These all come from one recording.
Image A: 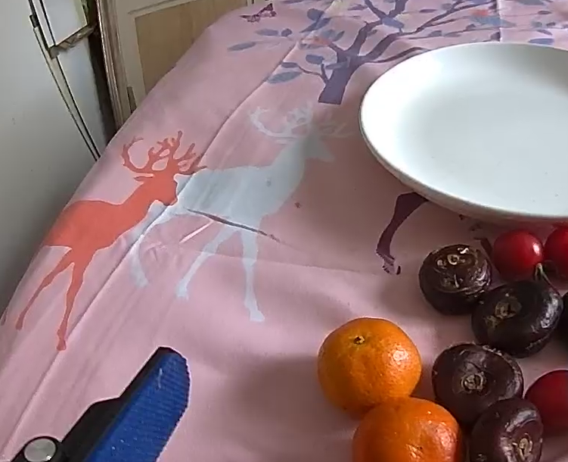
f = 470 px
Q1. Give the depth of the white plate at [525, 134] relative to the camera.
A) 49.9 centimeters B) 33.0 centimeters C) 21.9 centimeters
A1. B)

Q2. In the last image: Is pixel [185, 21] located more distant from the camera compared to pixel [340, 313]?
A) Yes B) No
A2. A)

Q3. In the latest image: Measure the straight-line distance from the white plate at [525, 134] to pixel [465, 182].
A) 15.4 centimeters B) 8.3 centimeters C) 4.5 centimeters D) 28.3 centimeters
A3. B)

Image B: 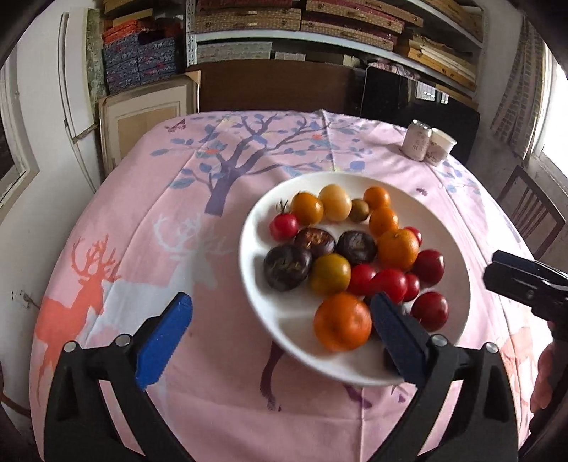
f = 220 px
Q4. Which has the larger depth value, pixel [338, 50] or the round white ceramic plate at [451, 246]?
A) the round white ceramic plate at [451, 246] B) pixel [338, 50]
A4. B)

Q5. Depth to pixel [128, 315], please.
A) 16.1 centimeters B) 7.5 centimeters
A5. A)

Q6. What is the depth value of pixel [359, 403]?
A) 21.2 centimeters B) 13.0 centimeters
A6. B)

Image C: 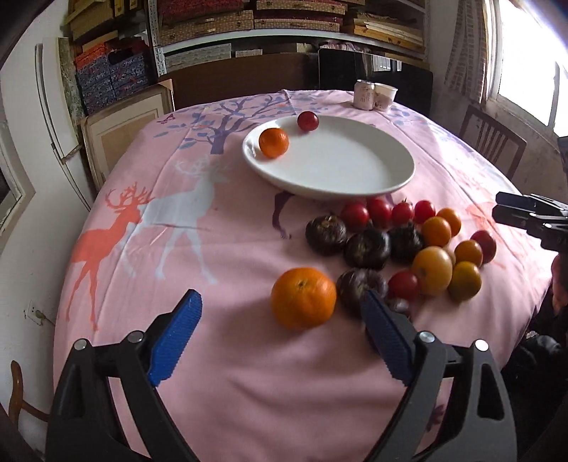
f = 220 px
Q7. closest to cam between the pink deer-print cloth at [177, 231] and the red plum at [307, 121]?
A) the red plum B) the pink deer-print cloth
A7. B)

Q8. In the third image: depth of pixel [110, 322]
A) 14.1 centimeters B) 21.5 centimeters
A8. A)

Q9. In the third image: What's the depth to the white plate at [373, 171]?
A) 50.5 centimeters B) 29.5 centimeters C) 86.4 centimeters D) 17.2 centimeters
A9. B)

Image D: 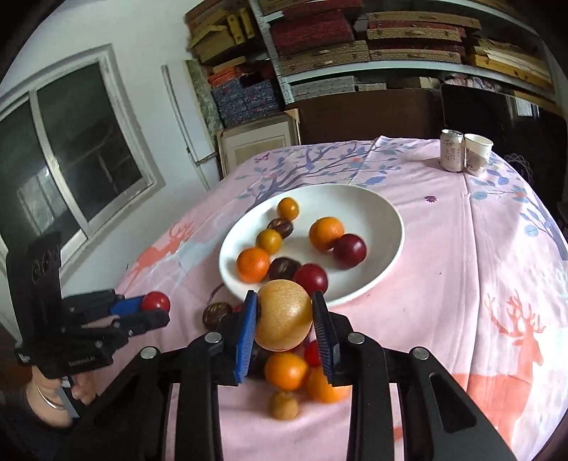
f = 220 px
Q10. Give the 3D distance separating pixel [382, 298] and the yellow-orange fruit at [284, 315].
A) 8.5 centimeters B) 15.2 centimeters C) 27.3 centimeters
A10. B)

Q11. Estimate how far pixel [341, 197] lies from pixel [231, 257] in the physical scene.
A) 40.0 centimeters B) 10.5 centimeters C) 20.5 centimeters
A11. C)

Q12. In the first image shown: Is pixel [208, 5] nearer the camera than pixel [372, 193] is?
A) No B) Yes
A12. A)

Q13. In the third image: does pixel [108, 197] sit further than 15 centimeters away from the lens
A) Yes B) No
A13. A)

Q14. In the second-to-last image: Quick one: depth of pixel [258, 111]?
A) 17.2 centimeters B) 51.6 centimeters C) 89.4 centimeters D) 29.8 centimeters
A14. B)

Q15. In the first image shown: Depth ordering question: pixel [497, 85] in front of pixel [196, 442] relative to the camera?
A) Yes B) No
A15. B)

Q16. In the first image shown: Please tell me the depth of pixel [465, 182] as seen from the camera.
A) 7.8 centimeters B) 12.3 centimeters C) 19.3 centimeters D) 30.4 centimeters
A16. D)

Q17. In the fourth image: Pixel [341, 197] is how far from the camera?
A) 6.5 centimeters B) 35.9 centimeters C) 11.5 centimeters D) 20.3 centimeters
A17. B)

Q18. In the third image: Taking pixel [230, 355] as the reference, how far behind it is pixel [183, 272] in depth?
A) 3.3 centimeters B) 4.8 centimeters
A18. B)

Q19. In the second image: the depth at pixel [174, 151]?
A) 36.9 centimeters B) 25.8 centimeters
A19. A)

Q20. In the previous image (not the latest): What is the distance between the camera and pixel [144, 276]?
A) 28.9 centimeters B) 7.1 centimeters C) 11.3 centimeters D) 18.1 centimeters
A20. D)

